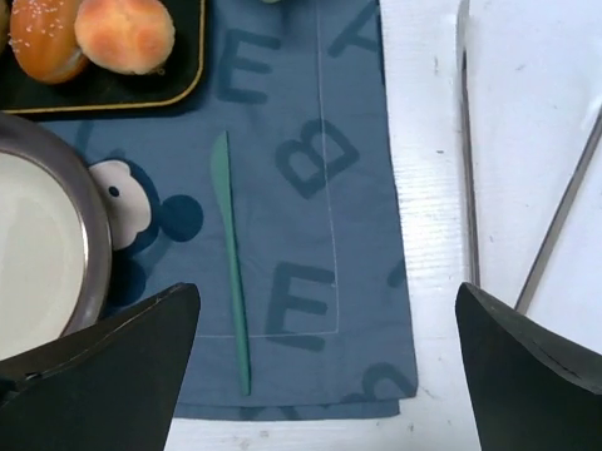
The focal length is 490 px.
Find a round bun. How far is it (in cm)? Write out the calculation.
Position in the image: (124, 25)
Edges: (79, 11), (171, 48)
Apparent size = √((171 - 79)² + (48 - 11)²) = 99 px
Physical size ≈ 6.6 cm
Distance from the camera = focal length × physical size / apparent size = 490 × 6.6 / 99 = 32.7 cm
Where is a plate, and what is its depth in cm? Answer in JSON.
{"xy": [26, 222], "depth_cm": 35.2}
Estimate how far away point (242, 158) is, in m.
0.359
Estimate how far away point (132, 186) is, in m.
0.357
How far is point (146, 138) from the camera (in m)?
0.363
